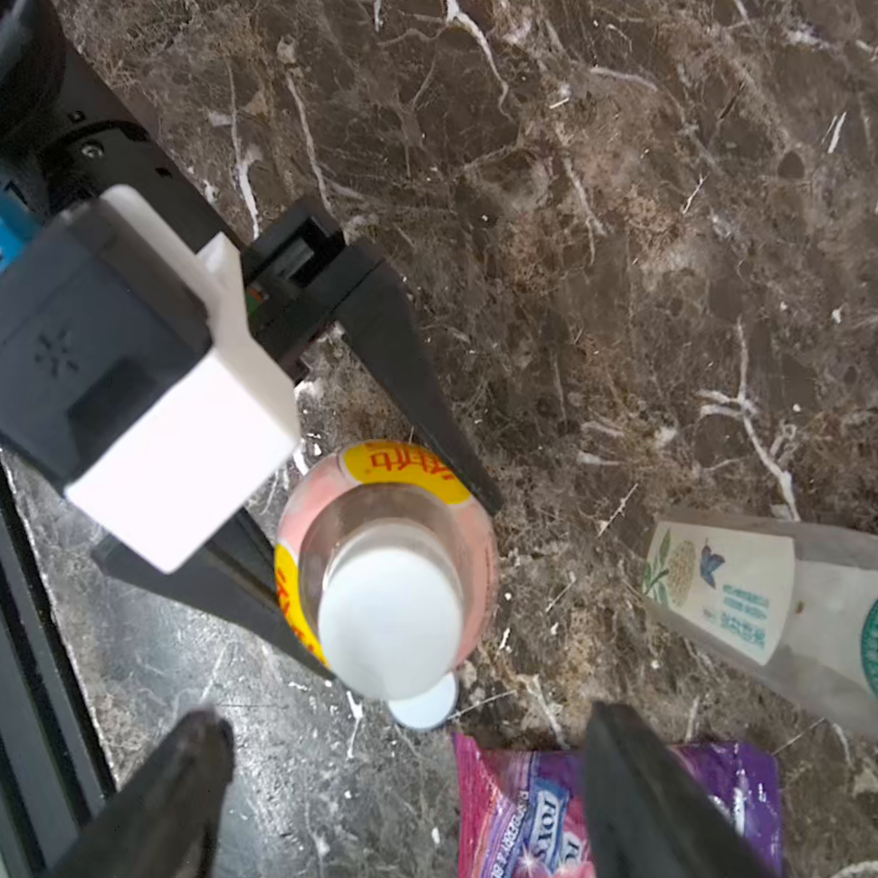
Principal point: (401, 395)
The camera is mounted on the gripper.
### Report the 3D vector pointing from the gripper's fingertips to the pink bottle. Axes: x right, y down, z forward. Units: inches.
(0.2, -0.5, 1.6)

